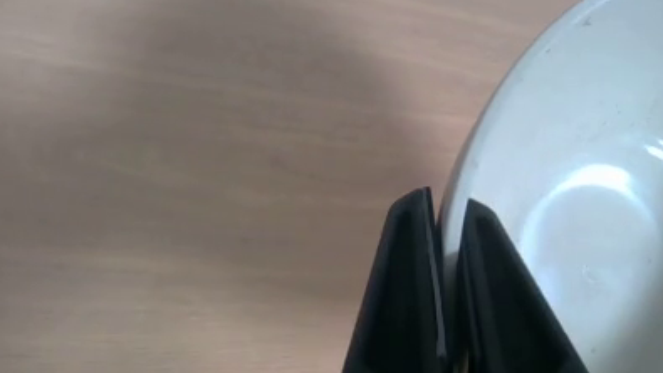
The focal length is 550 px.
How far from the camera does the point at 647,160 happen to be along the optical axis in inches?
6.23

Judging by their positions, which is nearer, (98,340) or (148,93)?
(98,340)

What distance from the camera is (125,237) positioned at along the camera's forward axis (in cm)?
21.3

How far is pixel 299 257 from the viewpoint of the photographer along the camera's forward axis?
0.23 meters

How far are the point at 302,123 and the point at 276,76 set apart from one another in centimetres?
2.7

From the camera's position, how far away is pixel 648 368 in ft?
0.51

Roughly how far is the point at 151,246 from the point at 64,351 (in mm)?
46

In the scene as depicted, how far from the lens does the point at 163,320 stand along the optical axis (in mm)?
203

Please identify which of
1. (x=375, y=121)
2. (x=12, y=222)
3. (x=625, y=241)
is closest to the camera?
(x=625, y=241)

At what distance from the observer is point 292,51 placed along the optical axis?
0.28 metres

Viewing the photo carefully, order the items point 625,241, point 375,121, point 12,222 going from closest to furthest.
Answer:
point 625,241, point 12,222, point 375,121

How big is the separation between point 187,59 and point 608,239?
191mm

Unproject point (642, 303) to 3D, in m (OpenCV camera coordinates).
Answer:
(0.099, 0.037, 0.161)

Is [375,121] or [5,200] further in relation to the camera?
[375,121]

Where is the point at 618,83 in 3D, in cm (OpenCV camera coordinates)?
(7.7, -2.8, 14.2)

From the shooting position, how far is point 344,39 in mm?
290

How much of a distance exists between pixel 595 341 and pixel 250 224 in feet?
0.45

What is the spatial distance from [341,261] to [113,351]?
92 mm

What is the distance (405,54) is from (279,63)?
7.0cm

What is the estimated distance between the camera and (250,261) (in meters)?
0.22

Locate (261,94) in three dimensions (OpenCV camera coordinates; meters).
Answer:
(-0.031, -0.041, 0.260)

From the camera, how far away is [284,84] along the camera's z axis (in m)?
0.27
